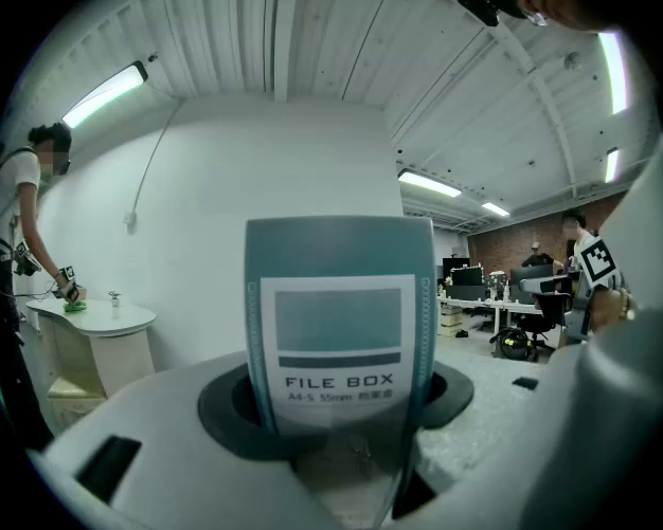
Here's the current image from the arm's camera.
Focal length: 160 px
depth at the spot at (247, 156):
2.8 ft
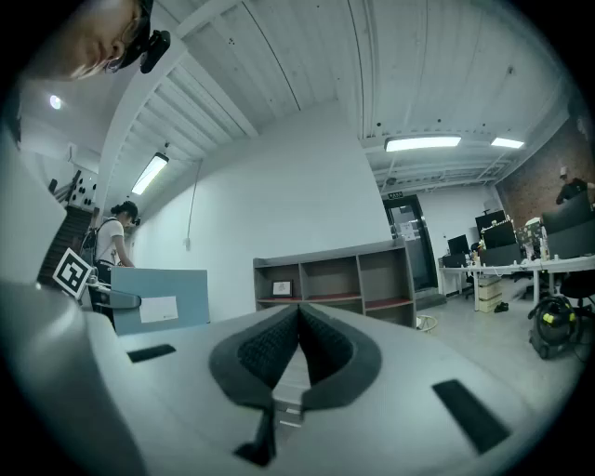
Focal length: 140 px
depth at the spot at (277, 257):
3.2 ft
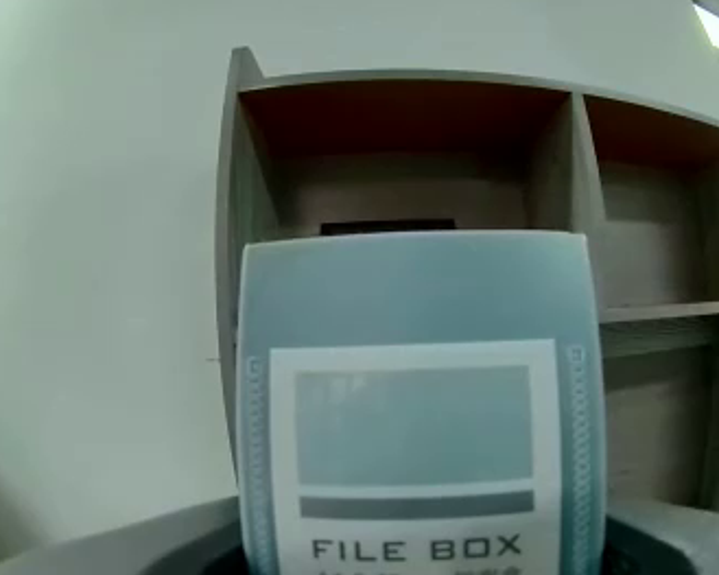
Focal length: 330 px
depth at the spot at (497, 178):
1.2 ft
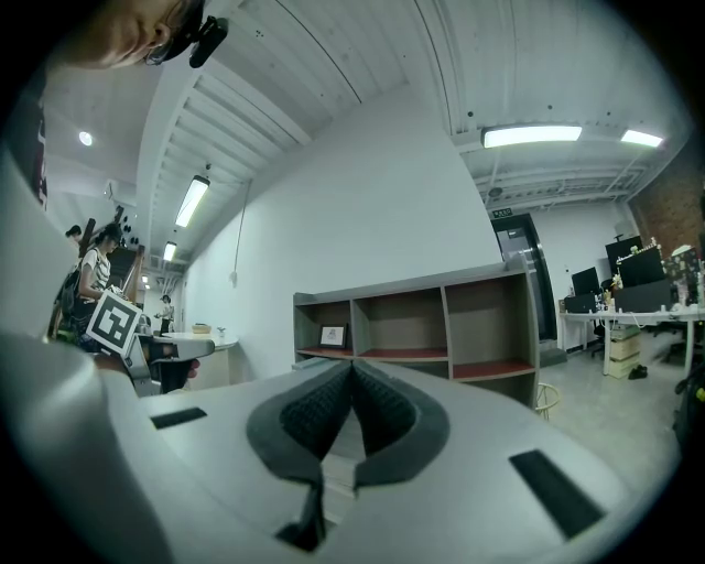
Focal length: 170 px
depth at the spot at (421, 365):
1.8 ft
